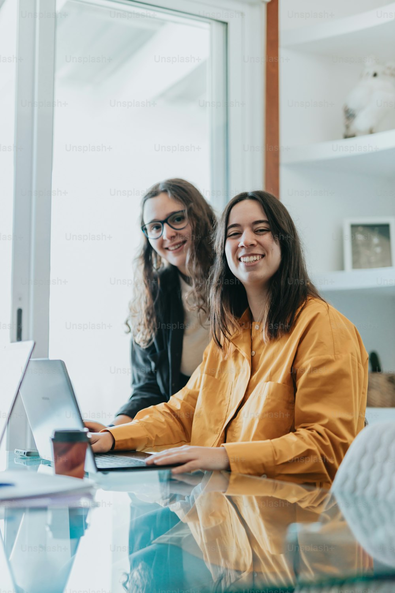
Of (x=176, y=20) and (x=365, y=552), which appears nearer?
(x=365, y=552)

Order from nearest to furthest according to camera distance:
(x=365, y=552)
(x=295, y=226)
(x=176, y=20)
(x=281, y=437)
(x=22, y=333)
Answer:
(x=365, y=552)
(x=281, y=437)
(x=295, y=226)
(x=22, y=333)
(x=176, y=20)

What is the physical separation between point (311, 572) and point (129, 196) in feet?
7.19

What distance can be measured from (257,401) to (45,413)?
0.54 m

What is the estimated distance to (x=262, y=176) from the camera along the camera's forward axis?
272cm

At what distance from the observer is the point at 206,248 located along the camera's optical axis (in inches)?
87.6

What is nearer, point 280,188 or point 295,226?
point 295,226

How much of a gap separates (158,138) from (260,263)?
1302mm

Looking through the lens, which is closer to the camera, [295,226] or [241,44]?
[295,226]

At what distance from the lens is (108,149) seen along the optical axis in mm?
2623

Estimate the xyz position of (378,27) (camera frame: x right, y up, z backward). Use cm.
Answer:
(78, 116, -254)

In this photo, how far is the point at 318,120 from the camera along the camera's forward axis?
9.11 ft

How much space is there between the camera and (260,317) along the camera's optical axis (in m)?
1.72

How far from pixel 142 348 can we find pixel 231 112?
1205 millimetres

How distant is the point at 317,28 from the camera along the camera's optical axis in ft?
8.63

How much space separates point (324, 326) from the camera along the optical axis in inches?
58.0

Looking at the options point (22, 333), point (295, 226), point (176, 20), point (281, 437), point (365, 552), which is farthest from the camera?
point (176, 20)

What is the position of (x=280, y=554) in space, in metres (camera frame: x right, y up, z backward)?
(0.10, -0.31, -0.71)

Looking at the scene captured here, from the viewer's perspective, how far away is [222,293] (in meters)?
1.82

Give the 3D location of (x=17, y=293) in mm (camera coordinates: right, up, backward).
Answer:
(-706, 12, -2303)

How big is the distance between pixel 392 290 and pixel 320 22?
137cm

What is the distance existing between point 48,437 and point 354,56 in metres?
2.30

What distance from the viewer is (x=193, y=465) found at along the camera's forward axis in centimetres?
121
